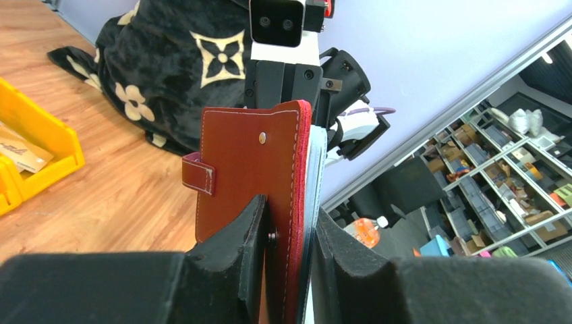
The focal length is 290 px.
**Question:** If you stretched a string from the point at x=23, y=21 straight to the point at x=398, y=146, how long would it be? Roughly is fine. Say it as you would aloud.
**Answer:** One hundred centimetres

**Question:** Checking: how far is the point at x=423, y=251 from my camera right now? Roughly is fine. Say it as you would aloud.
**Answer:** Four hundred three centimetres

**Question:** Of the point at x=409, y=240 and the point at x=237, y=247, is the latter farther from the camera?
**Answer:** No

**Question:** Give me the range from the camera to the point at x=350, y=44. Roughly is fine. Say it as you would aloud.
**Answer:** Seventy-five centimetres

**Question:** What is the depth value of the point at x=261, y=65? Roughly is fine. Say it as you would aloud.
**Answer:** Twenty-two centimetres

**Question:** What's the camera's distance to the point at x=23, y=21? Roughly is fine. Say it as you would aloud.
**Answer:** Sixty-seven centimetres

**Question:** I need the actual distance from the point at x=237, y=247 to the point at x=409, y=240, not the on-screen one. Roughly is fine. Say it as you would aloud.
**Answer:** Four hundred forty-two centimetres

